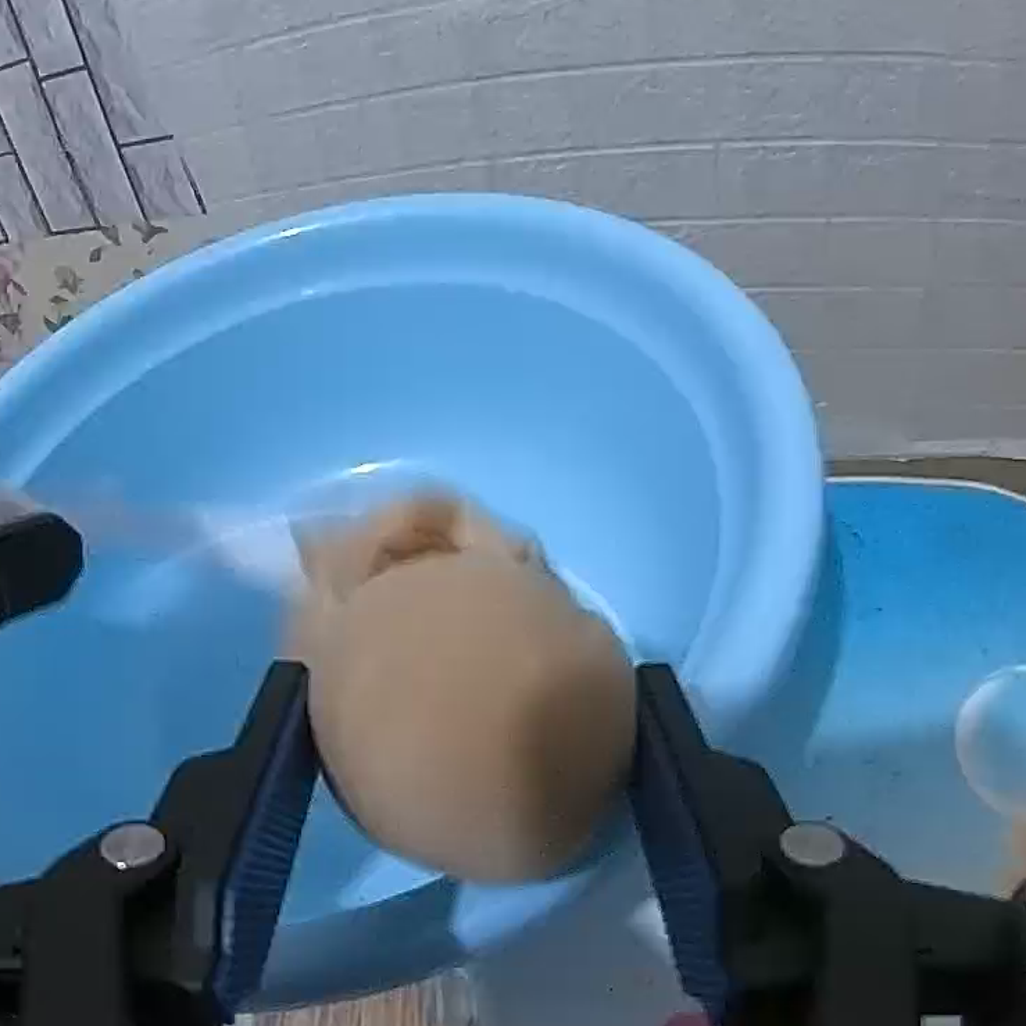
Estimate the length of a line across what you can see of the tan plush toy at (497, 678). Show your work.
True size ≈ 4.1 cm
Endpoints: (315, 739), (619, 638)
Apparent size = √((619 - 315)² + (739 - 638)²) = 320 px
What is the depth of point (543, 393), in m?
0.27
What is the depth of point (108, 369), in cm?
27.8
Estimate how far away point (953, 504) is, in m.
0.26
